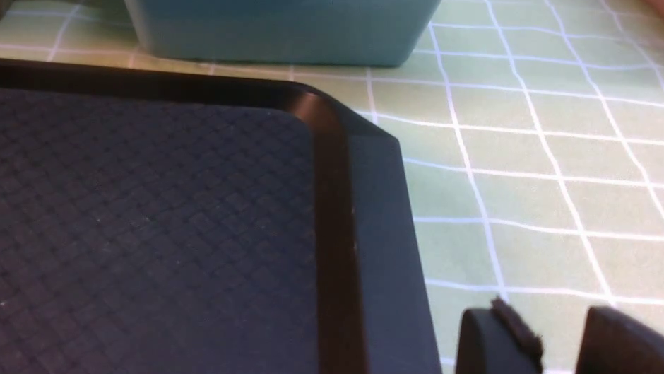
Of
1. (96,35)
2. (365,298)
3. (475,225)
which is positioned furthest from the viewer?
(96,35)

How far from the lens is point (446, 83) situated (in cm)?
38.9

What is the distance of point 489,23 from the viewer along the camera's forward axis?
44.9 centimetres

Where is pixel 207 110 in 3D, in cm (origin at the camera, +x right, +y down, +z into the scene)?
(-6.6, -4.0, 33.7)

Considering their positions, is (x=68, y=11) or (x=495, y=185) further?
(x=68, y=11)

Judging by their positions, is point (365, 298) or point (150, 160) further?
point (150, 160)

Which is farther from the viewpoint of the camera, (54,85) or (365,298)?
(54,85)

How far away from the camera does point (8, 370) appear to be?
0.215m

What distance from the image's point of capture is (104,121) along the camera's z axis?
0.320 metres

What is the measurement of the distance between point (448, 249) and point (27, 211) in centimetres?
18.4

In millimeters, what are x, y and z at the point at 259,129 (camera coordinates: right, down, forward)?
(-38, -30, 330)

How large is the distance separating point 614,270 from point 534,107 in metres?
0.121

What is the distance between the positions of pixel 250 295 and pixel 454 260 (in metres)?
0.093

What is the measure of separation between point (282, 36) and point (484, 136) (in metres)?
0.127

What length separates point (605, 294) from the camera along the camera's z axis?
27.9cm

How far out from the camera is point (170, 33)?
0.362 meters

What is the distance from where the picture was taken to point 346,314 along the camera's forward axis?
0.240m

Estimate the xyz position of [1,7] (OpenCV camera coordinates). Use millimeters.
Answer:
(-202, -110, 386)

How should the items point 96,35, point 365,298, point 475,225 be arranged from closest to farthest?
point 365,298
point 475,225
point 96,35

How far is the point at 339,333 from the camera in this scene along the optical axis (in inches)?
9.39

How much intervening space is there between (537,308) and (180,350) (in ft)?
0.478

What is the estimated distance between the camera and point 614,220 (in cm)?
31.4

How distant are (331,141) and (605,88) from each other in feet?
0.613
